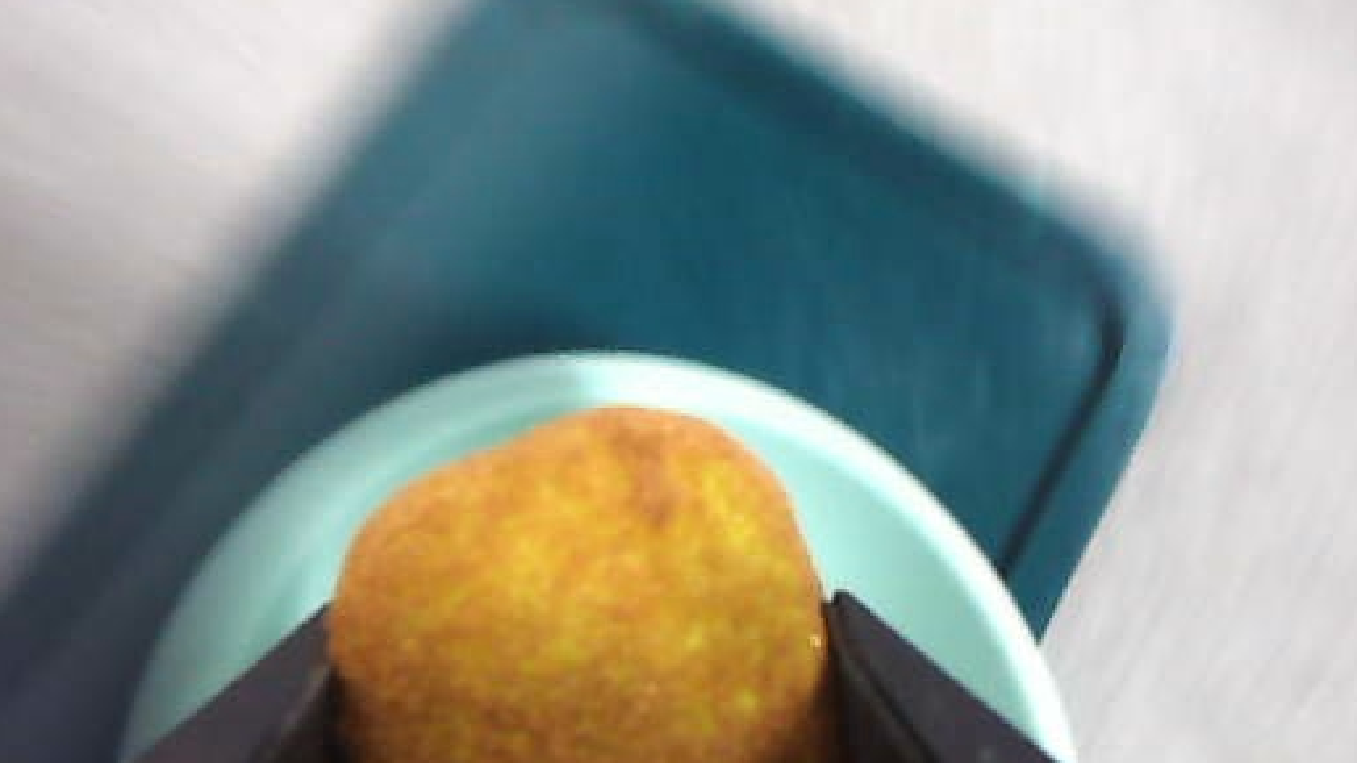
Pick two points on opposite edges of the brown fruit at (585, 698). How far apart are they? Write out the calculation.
True size ≈ 4.2 cm
Endpoints: (342, 711), (828, 686)
Size in the image = √((828 − 342)² + (711 − 686)²) = 487 px
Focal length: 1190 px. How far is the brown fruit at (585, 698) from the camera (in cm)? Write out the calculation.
Depth = focal length × true size / size in the image = 1190 × 4.2 / 487 = 10.3 cm
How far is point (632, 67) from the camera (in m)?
0.246
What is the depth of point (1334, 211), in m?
0.250
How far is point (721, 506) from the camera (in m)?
0.103
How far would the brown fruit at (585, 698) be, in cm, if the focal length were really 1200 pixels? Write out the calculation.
Depth = focal length × true size / size in the image = 1200 × 4.2 / 487 = 10.3 cm
